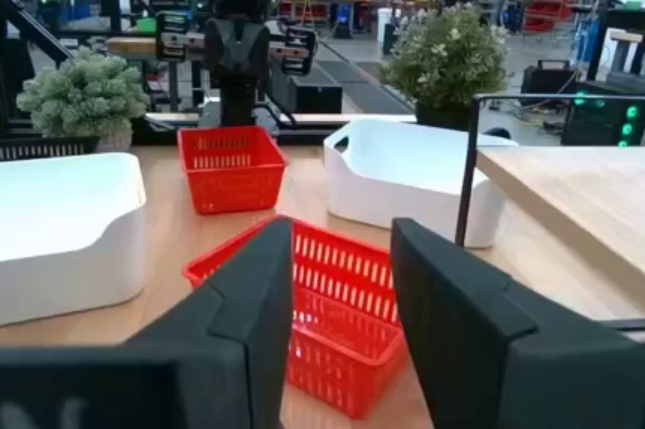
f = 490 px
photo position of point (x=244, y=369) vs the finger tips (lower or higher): Lower.
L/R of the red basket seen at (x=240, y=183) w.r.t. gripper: Left.
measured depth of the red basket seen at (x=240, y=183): 21 inches.
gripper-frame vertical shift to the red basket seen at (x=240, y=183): 6 inches down.
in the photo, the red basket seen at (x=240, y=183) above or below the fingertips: Above.
